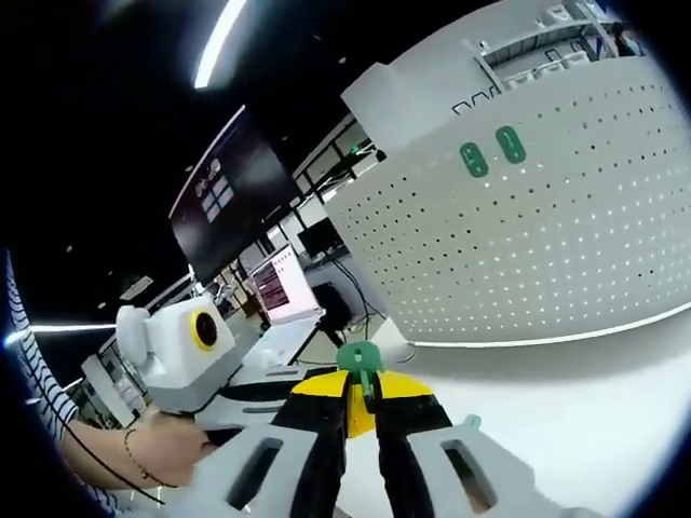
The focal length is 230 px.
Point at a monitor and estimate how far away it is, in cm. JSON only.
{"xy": [284, 291], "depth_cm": 76.2}
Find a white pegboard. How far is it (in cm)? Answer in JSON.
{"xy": [555, 247], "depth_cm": 21.2}
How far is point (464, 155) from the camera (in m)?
0.234
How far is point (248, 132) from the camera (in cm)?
48.6
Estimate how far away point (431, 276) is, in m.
0.371
